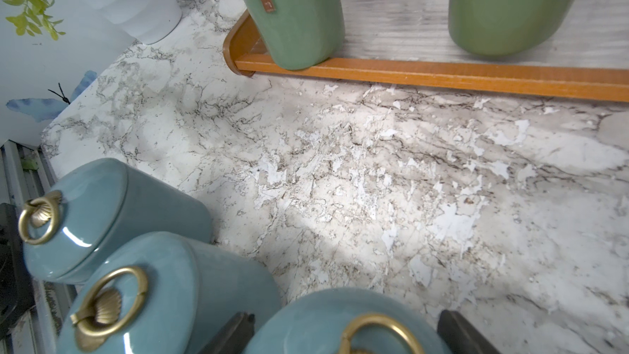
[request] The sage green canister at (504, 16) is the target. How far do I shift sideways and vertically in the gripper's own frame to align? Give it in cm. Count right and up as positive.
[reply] (9.8, 11.3)
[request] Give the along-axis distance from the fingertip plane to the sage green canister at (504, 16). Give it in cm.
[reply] 11.1
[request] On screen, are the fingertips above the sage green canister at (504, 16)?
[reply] no
